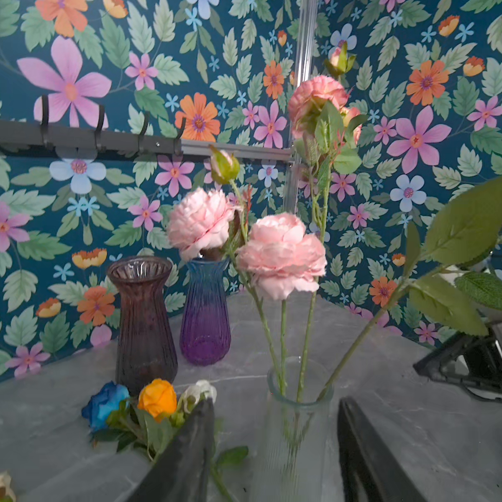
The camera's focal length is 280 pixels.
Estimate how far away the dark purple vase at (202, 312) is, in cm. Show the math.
Actual size ≈ 8.3 cm
Edge pixels: (184, 312), (227, 312)
Size in pixels = 227 - 184 = 43 px
Distance = focal length × actual size / size in pixels = 280 × 8.3 / 43 = 54.0 cm
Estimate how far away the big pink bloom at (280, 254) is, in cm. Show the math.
Actual size ≈ 7.3 cm
Edge pixels: (252, 226), (315, 290)
Size in pixels = √((315 - 252)² + (290 - 226)²) = 90 px
Distance = focal length × actual size / size in pixels = 280 × 7.3 / 90 = 22.7 cm
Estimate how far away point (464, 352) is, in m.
0.304
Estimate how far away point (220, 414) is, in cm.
47.2
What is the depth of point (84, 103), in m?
0.499
